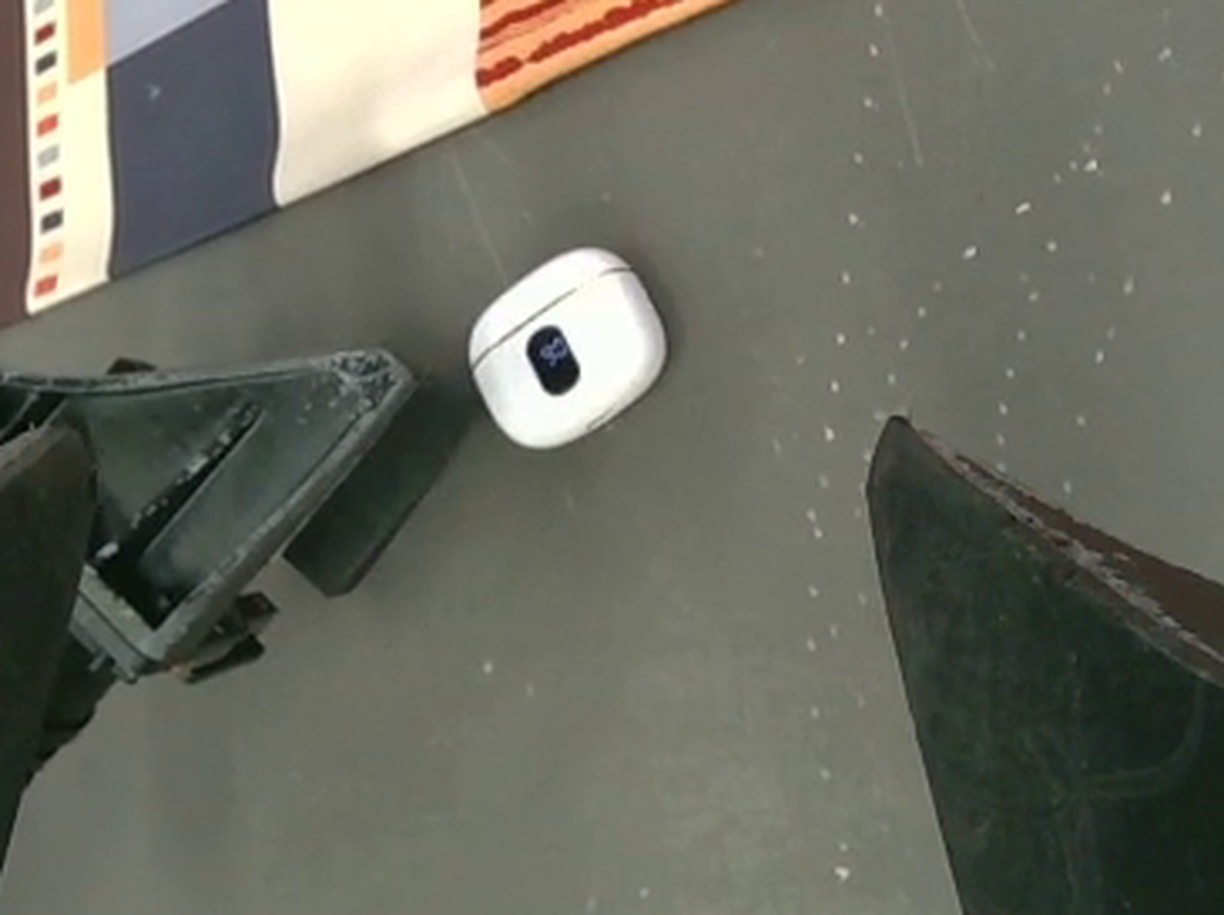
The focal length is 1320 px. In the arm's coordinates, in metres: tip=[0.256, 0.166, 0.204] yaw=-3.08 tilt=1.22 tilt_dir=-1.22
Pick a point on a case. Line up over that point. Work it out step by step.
Case: pixel (568, 346)
Going straight down, the gripper lands at: (1000, 539)
Offset right in the image ≈ -0.099 m
Offset up in the image ≈ 0.052 m
Image right, in the arm's axes = (cos(yaw), sin(yaw)) = (cos(-3.08), sin(-3.08)) = (-0.998, -0.062)
Image up, in the arm's axes = (-sin(yaw), cos(yaw)) = (0.062, -0.998)
Move = offset right × image right + offset up × image up = -0.099 × (-0.998, -0.062) + 0.052 × (0.062, -0.998) = (0.102, -0.046) m
New position = tip + move = (0.256, 0.166) + (0.102, -0.046) = (0.358, 0.120) m
Distance to move = √(0.102² + (-0.046)²) = 0.112 m
Lined up to begin with (within 0.02 m)? 0.112 ≥ 0.02, so no
